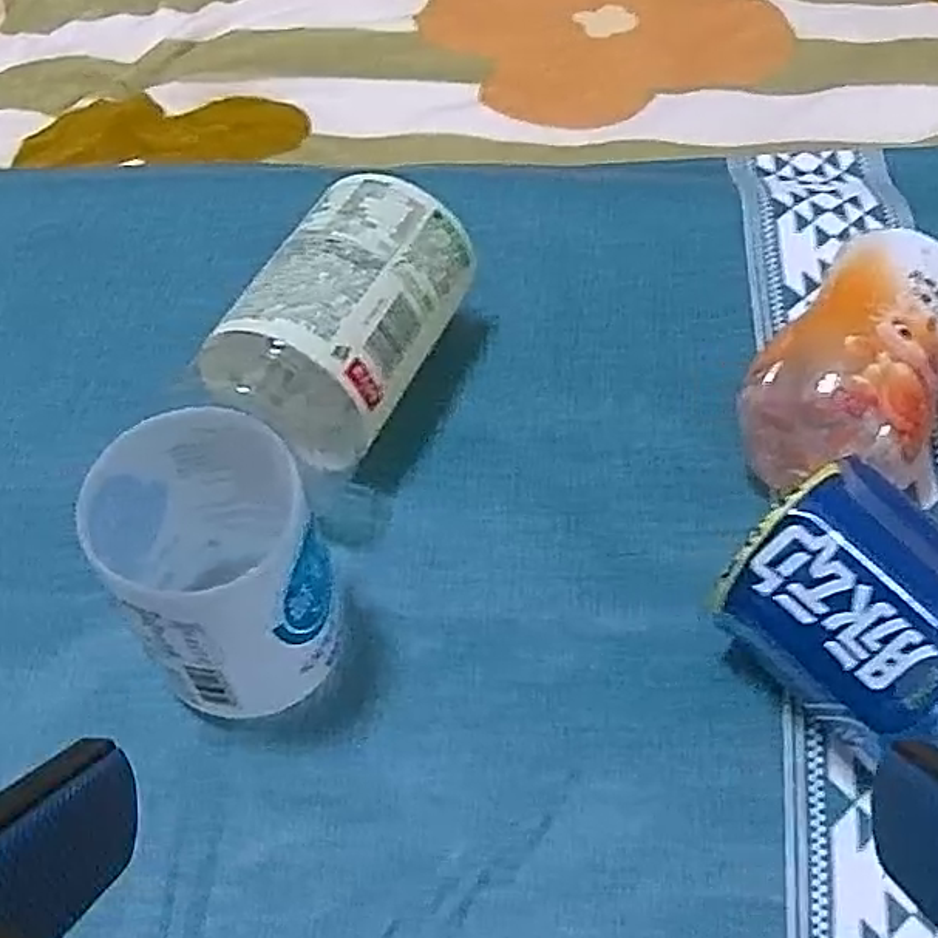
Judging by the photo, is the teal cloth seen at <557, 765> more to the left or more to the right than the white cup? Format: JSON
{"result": "right"}
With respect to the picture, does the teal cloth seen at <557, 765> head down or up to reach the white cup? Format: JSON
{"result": "up"}
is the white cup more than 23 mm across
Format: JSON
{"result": true}
